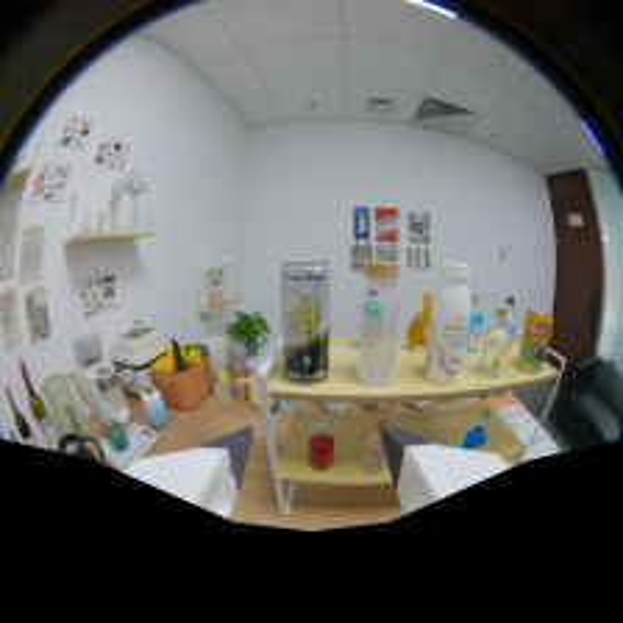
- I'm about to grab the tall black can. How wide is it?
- Measured across, the tall black can comes to 0.052 m.
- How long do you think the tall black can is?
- In the real world, the longest dimension of the tall black can is about 0.132 m.
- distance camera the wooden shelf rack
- From the viewpoint of this photo, the wooden shelf rack is 0.267 m away.
